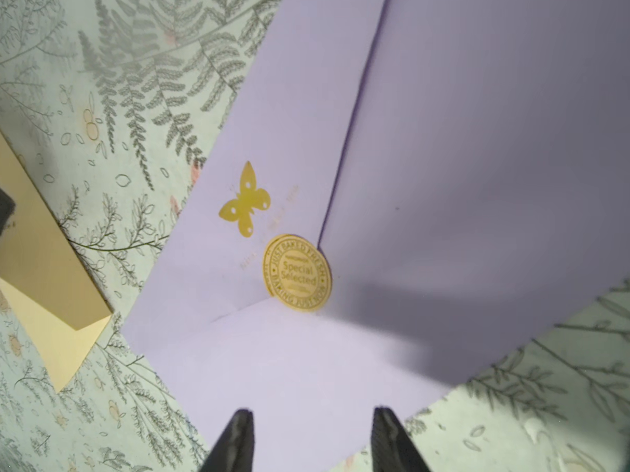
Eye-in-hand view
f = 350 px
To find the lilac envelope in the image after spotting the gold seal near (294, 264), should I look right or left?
Right.
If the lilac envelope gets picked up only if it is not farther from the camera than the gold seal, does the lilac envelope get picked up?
Yes.
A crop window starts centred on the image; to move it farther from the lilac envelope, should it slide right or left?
Left.
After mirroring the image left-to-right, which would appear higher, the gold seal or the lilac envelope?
The lilac envelope.
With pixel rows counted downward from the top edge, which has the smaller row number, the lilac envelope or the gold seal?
The lilac envelope.
